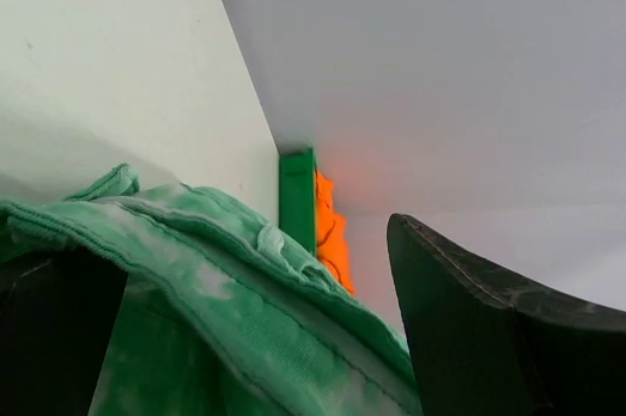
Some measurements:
<question>Lateral shift needed to align the end effector with the green cloth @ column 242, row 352?</question>
<answer>0.003m left to line up with the green cloth.</answer>
